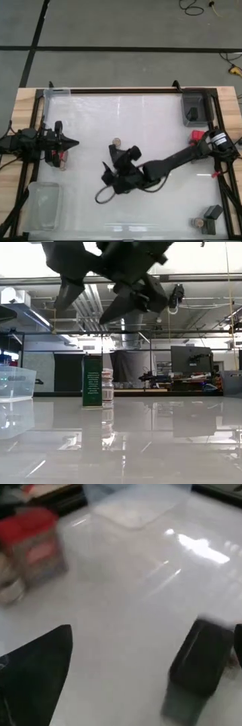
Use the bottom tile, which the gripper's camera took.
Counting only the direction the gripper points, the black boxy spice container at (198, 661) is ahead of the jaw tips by 4.8 cm.
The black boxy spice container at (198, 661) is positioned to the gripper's right.
